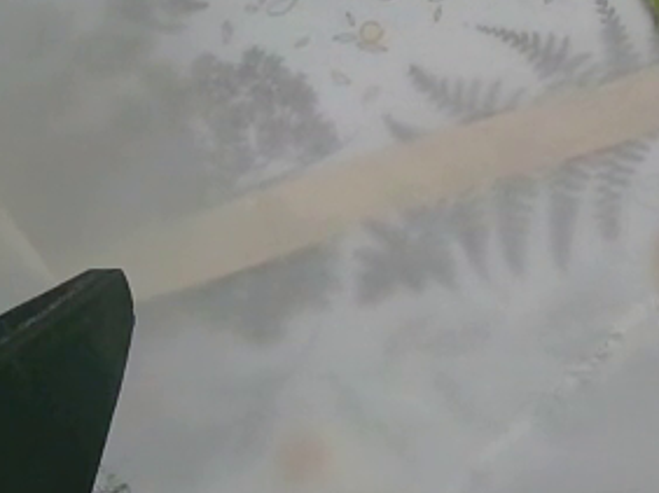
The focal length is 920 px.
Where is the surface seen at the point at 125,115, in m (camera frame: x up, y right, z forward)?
(0.044, -0.068, 0.311)

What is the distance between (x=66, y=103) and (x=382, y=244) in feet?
0.391

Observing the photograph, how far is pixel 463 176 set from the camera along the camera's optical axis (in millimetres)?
334

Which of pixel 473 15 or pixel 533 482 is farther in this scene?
pixel 533 482

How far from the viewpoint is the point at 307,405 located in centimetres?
35.0

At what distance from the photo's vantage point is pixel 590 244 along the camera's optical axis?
1.145ft

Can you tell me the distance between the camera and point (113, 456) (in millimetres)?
344

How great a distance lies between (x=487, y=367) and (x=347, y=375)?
0.181 ft

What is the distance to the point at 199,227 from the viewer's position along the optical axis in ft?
1.067

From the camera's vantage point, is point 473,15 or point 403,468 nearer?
point 473,15

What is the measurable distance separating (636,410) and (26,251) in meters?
0.243

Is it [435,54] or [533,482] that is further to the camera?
[533,482]

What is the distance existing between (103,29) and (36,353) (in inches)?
8.15

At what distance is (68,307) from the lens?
0.424 ft

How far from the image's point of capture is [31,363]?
0.116m

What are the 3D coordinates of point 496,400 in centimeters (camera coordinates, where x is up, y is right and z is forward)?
(-6.0, 6.6, 36.1)

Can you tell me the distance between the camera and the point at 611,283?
1.165 ft

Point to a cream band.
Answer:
(445, 164)
